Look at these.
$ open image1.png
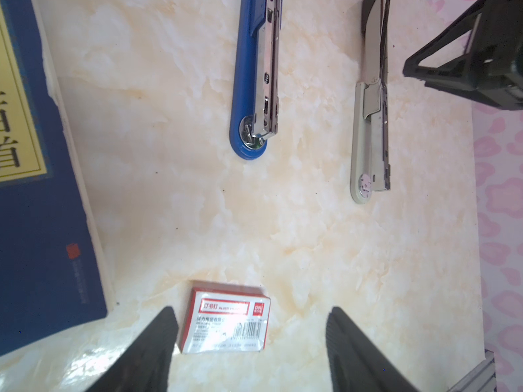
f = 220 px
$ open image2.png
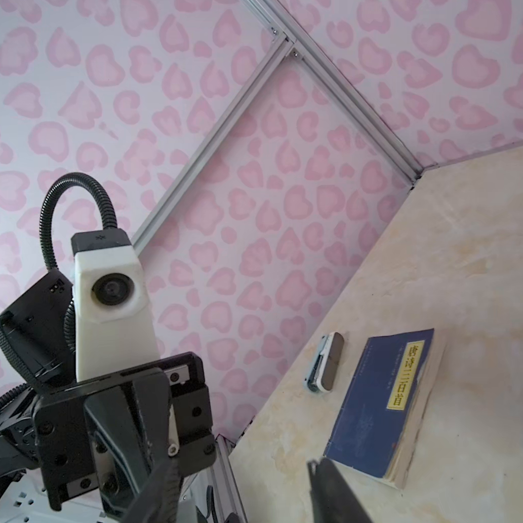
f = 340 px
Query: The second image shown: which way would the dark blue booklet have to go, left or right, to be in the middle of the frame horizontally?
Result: Left
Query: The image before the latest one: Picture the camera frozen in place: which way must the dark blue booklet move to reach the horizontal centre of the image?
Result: Right
